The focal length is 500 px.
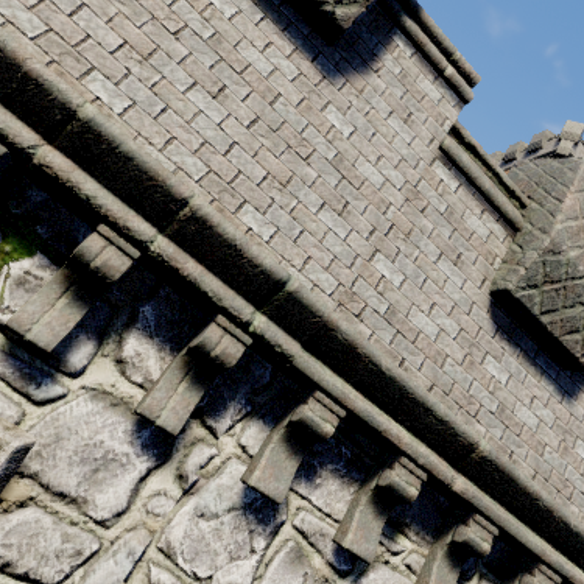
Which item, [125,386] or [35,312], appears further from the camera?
[125,386]

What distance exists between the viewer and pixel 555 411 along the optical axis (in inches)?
194

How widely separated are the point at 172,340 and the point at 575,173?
13.8 feet

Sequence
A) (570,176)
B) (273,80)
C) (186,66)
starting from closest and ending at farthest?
(186,66) < (273,80) < (570,176)

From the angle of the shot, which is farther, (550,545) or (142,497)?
(550,545)

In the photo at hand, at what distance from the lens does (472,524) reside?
456 centimetres

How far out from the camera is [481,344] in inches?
181

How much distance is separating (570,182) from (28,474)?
5.16 meters

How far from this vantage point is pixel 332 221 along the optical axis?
4.05 m

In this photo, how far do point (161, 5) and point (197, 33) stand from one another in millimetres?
298

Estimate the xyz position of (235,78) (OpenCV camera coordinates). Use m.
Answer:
(-0.42, -1.67, 3.82)

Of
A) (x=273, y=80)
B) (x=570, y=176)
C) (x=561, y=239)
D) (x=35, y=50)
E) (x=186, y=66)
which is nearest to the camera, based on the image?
(x=35, y=50)

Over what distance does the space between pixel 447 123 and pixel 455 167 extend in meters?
0.44

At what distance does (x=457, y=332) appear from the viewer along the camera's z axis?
14.8 feet

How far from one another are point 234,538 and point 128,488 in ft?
2.99

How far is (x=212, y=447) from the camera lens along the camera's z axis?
4054 mm

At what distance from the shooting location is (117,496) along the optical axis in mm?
3786

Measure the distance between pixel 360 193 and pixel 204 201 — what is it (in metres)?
1.34

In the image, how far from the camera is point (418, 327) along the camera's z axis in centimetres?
433

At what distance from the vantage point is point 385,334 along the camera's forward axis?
420cm

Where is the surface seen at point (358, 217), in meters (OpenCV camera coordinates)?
(0.59, -0.65, 4.15)

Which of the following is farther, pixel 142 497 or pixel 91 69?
pixel 142 497

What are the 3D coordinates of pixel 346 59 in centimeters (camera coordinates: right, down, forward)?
(50, -208, 424)
